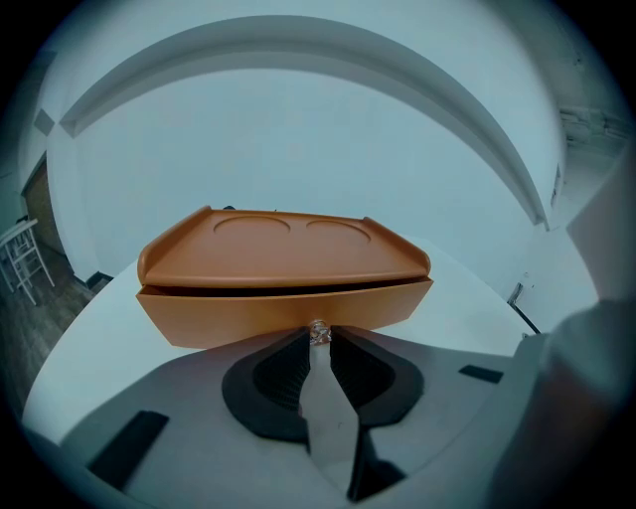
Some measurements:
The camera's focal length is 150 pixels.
Measured from the camera, the farther of the small metal knob seen at <319, 332> and the surface at <217, 153> is the surface at <217, 153>.
The depth of the surface at <304, 121> is 17.5 inches.
The distance of the small metal knob seen at <319, 332> from the drawer seen at <283, 312> is about 1.2 inches.
